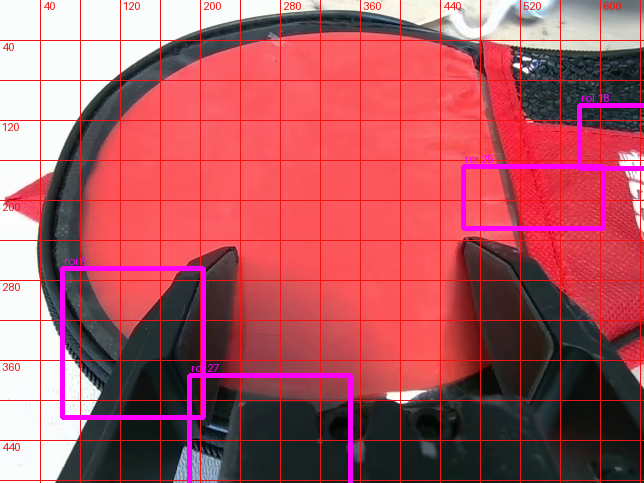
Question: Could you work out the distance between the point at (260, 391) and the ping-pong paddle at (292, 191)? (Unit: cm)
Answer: 6.8 centimetres

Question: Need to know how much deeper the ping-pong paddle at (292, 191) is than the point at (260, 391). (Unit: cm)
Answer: 3.2 centimetres

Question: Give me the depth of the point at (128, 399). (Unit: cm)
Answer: 6.9 centimetres

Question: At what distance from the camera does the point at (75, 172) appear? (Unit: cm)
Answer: 14.6 centimetres

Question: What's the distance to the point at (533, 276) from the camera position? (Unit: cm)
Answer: 9.4 centimetres

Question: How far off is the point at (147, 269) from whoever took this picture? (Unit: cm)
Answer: 13.0 centimetres

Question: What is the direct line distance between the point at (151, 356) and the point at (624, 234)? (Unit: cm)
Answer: 14.3 centimetres

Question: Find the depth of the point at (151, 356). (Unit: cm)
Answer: 7.6 centimetres

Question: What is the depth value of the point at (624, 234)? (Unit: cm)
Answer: 12.9 centimetres

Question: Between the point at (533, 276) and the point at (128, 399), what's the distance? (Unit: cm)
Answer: 8.9 centimetres

